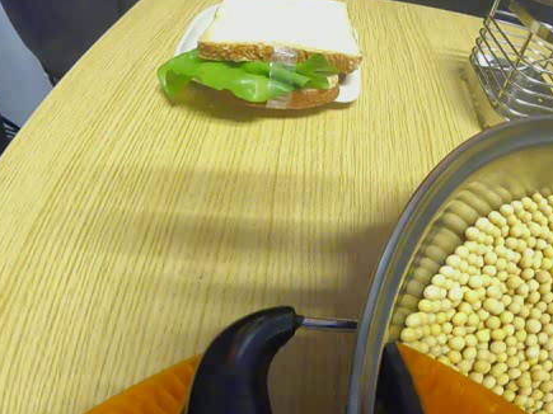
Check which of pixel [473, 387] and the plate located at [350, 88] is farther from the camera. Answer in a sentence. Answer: Depth comparison of pixel [473, 387] and the plate located at [350, 88]: the farther is the plate located at [350, 88].
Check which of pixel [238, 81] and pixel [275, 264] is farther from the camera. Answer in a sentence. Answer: Depth comparison of pixel [238, 81] and pixel [275, 264]: the farther is pixel [238, 81].
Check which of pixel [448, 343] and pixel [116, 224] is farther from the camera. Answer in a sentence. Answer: Depth comparison of pixel [448, 343] and pixel [116, 224]: the farther is pixel [116, 224].
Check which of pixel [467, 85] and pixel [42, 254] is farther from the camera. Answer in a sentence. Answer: Depth comparison of pixel [467, 85] and pixel [42, 254]: the farther is pixel [467, 85].
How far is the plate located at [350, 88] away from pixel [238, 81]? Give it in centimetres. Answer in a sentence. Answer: Going straight from the plate located at [350, 88] to pixel [238, 81] covers 8.2cm.
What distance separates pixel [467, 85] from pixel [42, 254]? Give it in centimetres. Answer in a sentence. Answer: The vector from pixel [467, 85] to pixel [42, 254] has a length of 33.1cm.
